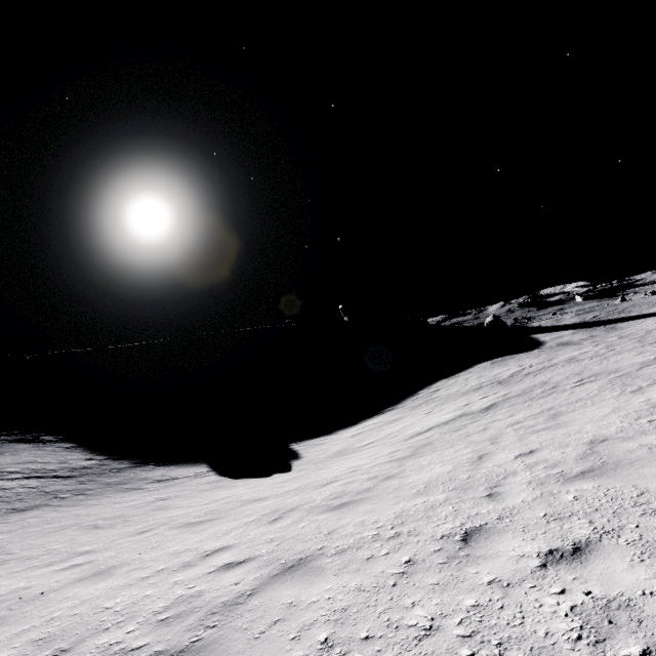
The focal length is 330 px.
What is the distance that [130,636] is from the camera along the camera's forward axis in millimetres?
3348

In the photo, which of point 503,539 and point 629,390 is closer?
point 503,539

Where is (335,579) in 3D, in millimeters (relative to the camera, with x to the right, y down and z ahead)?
(83, 2718, 3543)

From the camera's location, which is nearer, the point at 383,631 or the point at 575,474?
the point at 383,631

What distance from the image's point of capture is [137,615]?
3.75m

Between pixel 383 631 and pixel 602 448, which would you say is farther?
pixel 602 448

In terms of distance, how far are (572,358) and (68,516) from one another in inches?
1143

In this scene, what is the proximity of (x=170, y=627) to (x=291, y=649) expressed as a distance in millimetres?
1576

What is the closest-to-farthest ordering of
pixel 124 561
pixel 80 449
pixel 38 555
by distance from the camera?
1. pixel 124 561
2. pixel 38 555
3. pixel 80 449

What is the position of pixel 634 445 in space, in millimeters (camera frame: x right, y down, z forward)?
(4994, 1909, 5336)

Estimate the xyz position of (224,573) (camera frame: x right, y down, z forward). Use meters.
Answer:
(-1.39, 3.31, 4.43)

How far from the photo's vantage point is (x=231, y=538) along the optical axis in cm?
612

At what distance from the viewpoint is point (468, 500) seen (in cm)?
501

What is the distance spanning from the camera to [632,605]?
7.28 ft

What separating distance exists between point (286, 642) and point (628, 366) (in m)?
17.3

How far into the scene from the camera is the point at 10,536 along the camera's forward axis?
9984mm

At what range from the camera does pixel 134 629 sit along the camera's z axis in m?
3.45

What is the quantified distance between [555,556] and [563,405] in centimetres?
957

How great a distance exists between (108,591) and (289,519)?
2.96 meters

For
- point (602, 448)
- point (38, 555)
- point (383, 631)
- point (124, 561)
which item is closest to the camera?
point (383, 631)

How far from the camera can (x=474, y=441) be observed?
376 inches

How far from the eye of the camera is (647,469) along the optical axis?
14.2 ft

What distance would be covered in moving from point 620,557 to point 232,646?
3377 mm
